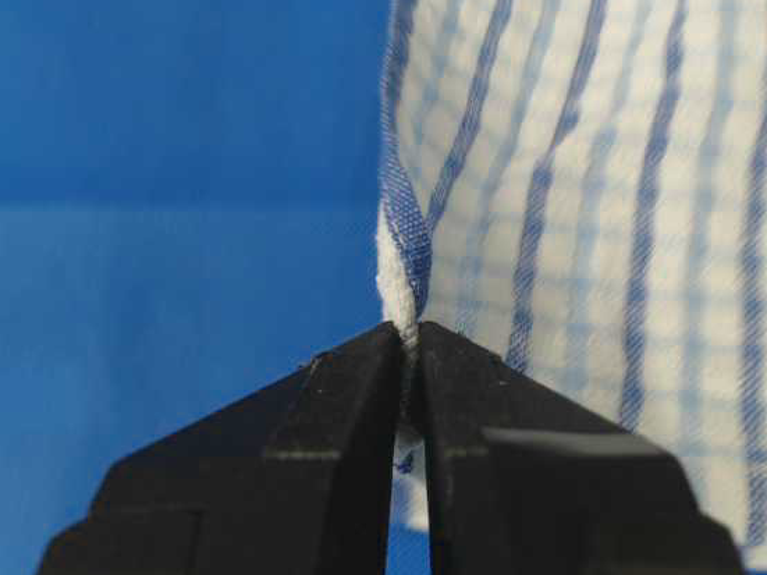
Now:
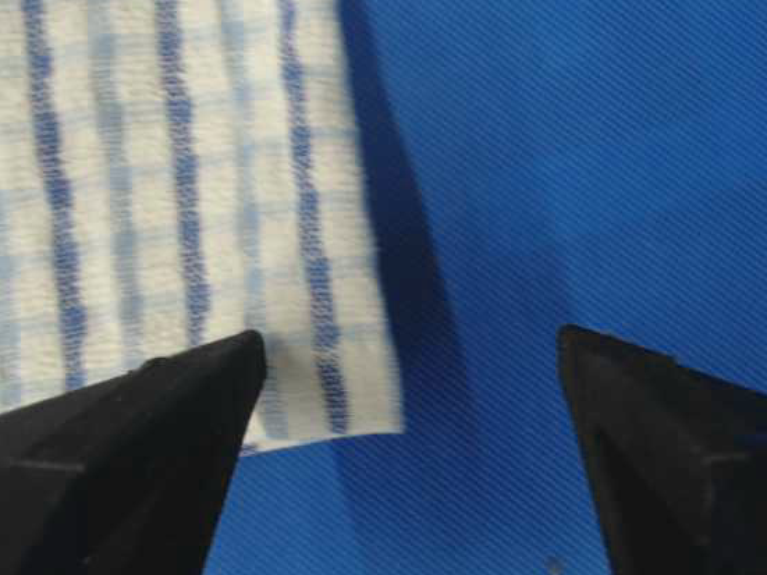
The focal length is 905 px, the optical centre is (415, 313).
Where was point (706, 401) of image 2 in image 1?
on the gripper
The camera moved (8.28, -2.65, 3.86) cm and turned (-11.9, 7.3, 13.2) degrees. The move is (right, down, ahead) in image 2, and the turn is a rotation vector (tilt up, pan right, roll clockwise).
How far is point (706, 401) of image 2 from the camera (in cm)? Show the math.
Match in image 1: it moves with the camera, so can't triangulate
Depth: about 10.5 cm
